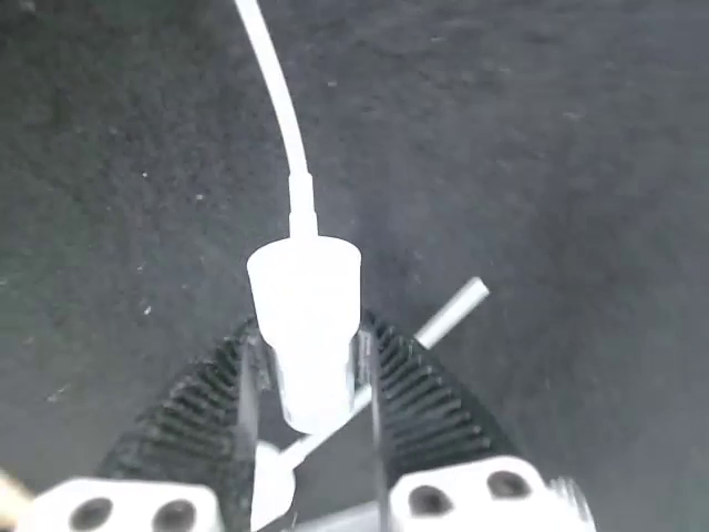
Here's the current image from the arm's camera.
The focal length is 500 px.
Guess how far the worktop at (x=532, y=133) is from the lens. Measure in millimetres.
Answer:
143 millimetres
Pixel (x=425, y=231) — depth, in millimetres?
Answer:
152 millimetres
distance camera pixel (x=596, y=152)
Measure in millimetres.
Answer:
147 millimetres
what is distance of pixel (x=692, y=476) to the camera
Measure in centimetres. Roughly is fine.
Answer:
21 centimetres
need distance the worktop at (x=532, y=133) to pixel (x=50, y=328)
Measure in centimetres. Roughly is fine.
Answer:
15 centimetres
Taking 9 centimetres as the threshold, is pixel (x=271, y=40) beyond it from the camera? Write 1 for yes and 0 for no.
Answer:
1
